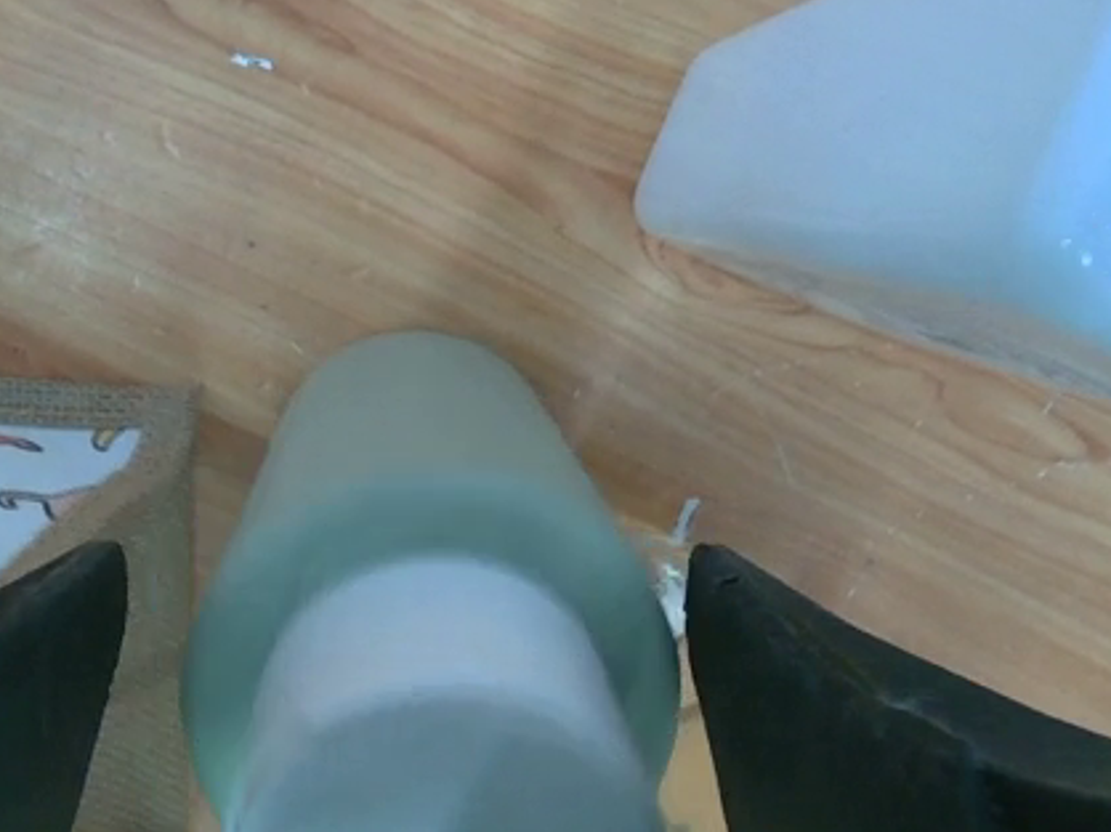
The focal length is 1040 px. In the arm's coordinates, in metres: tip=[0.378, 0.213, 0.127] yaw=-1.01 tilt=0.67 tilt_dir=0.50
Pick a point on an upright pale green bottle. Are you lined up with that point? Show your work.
Upright pale green bottle: pixel (431, 825)
Going straight down, the gripper lands at: (402, 570)
Offset right in the picture ≈ 0.003 m
Offset up in the picture ≈ -0.009 m
Picture right, in the arm's axes = (cos(yaw), sin(yaw)) = (cos(-1.01), sin(-1.01)) = (0.532, -0.847)
Picture up, in the arm's axes = (-sin(yaw), cos(yaw)) = (0.847, 0.532)
Move = offset right × picture right + offset up × picture up = 0.003 × (0.532, -0.847) + (-0.009) × (0.847, 0.532) = (-0.006, -0.007) m
Target = tip + move = (0.378, 0.213) + (-0.006, -0.007) = (0.372, 0.206) m
Distance to move = √((-0.006)² + (-0.007)²) = 0.009 m
Lined up (within 0.02 m)? 0.009 < 0.02, so yes
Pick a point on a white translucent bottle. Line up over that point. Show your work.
White translucent bottle: pixel (1040, 107)
Going straight down, the gripper lands at: (402, 570)
Offset right in the picture ≈ 0.058 m
Offset up in the picture ≈ 0.059 m
Picture right, in the arm's axes = (cos(yaw), sin(yaw)) = (cos(-1.01), sin(-1.01)) = (0.532, -0.847)
Picture up, in the arm's axes = (-sin(yaw), cos(yaw)) = (0.847, 0.532)
Move = offset right × picture right + offset up × picture up = 0.058 × (0.532, -0.847) + 0.059 × (0.847, 0.532) = (0.081, -0.018) m
Target = tip + move = (0.378, 0.213) + (0.081, -0.018) = (0.459, 0.195) m
Distance to move = √(0.081² + (-0.018)²) = 0.083 m
Lined up to begin with (within 0.02 m)? 0.083 ≥ 0.02, so no
